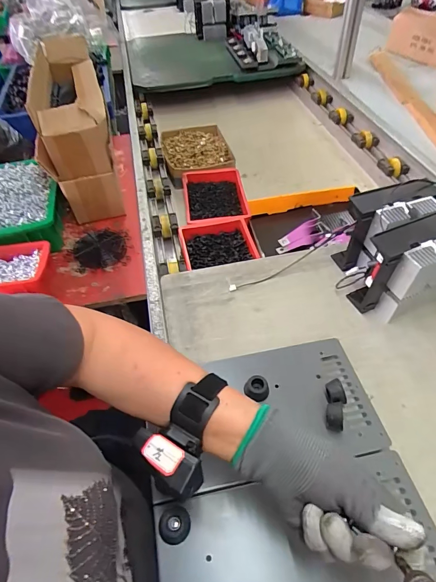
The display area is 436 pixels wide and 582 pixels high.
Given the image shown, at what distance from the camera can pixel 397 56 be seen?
120.4 centimetres

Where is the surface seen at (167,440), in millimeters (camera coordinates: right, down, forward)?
(-45, 134, 322)

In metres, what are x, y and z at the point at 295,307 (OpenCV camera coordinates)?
(0.118, 0.024, 0.549)

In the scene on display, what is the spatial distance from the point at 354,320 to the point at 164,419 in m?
0.326

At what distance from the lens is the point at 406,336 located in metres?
0.511

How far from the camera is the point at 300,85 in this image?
47.03 inches

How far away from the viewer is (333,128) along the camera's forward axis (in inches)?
40.21

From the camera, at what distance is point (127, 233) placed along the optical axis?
67.6 cm

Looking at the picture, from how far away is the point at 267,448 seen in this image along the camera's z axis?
0.295 m

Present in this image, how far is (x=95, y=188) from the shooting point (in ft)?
2.186

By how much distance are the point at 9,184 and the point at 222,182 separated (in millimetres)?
438

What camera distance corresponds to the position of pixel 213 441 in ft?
1.055

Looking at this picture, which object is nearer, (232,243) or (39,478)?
(39,478)

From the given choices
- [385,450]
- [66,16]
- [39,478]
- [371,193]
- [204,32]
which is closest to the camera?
[39,478]

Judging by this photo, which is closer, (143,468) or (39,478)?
(39,478)

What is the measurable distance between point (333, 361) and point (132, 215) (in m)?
0.473

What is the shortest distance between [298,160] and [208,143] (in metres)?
0.264

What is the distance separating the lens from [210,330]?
1.731 feet

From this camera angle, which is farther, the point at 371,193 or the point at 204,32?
the point at 204,32

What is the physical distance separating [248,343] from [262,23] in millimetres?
1309

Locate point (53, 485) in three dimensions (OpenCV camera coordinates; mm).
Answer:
(-111, 131, 242)

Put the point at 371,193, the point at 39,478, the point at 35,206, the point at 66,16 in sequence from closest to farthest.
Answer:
the point at 39,478
the point at 371,193
the point at 35,206
the point at 66,16

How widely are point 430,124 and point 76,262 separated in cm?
84.5
